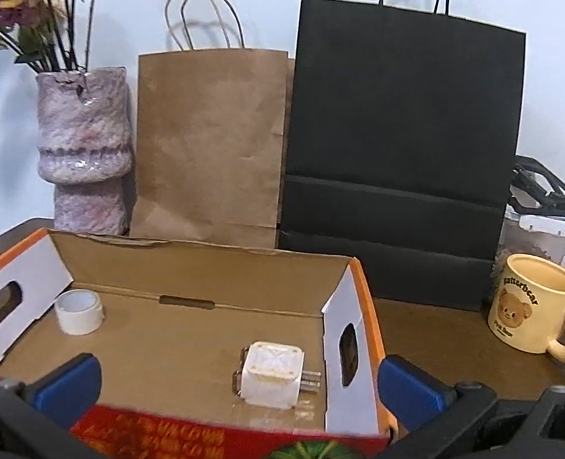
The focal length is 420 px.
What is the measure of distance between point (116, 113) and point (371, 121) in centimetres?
30.9

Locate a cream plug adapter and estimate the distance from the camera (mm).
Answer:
(273,374), 286 mm

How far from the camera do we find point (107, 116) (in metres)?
0.481

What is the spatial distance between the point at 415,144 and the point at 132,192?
1.307 feet

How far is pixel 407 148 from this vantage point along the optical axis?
0.426 metres

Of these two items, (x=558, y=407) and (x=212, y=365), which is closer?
(x=558, y=407)

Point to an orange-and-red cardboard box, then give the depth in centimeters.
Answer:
(365, 304), 31.9 centimeters

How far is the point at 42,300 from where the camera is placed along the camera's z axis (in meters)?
0.366

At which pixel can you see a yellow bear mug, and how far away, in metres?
(531, 302), 0.369 metres

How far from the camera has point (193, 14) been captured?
0.509 m

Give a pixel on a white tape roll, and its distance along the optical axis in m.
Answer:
(79, 311), 0.339 m

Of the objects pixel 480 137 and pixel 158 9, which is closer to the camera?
pixel 480 137

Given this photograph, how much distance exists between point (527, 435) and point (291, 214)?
0.407m

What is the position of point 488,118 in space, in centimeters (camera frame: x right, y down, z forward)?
(21.6, -11.8, 39.8)

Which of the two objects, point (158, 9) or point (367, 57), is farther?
point (158, 9)

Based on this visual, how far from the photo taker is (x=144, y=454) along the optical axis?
20.5 centimetres

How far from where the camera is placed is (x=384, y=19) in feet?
1.288

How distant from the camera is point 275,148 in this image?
493mm

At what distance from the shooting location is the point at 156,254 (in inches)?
16.02

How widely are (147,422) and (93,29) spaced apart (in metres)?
0.559

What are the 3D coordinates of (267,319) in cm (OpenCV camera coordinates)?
(-1.4, 8.7, 40.7)
